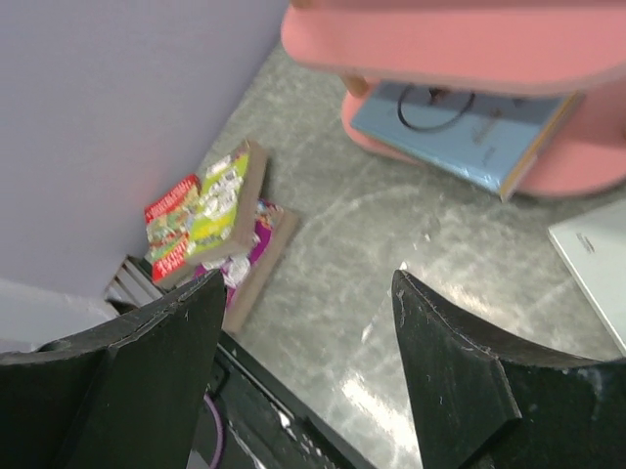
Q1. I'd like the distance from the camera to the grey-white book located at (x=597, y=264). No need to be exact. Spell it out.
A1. Fourteen inches

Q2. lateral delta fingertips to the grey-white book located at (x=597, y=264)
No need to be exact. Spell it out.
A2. Right: ten inches

